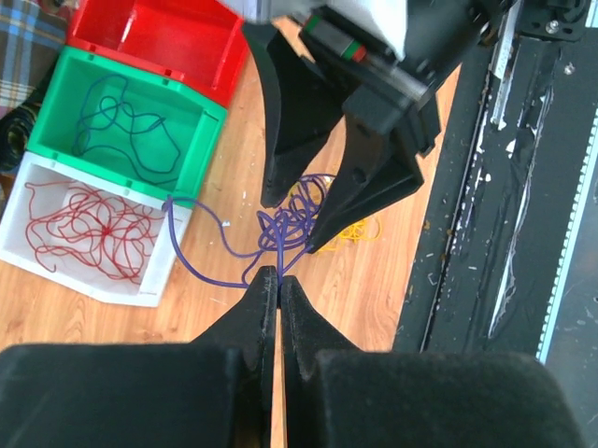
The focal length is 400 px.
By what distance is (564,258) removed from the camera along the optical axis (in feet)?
1.518

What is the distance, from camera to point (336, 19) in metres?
0.162

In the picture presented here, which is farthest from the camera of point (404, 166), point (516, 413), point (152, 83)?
point (152, 83)

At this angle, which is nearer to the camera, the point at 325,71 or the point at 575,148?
the point at 325,71

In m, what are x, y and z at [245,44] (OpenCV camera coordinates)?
(-0.061, -0.204, 0.456)

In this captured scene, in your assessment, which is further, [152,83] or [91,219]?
[91,219]

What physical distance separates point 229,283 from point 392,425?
0.463 meters

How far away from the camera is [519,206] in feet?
1.536

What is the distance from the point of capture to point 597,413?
456 millimetres

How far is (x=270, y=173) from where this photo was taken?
9.47 inches

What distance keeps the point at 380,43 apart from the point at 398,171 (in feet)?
0.260

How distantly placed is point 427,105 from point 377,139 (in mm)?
34

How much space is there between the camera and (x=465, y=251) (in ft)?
1.551

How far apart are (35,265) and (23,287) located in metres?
0.116

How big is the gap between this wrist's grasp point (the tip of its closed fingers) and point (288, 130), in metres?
0.103

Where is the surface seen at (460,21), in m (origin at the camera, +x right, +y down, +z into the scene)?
(0.070, -0.088, 0.177)

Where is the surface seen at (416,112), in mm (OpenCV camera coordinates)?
(46, -44, 161)

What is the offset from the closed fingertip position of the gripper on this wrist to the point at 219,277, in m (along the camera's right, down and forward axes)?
(-0.090, 0.045, 0.336)

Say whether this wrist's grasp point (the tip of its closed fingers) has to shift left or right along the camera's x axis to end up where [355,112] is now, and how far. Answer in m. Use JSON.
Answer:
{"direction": "right", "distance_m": 0.029}

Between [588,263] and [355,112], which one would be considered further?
[588,263]

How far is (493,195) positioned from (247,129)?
0.978 feet

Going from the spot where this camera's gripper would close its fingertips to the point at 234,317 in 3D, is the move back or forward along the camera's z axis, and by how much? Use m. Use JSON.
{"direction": "back", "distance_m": 0.053}

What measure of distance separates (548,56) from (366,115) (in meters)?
0.432

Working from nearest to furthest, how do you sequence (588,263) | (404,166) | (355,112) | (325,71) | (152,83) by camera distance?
(355,112) → (325,71) → (404,166) → (152,83) → (588,263)

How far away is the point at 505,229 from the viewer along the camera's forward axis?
469 millimetres

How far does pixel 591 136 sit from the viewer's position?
0.465m

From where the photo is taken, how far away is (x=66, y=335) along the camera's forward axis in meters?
0.492
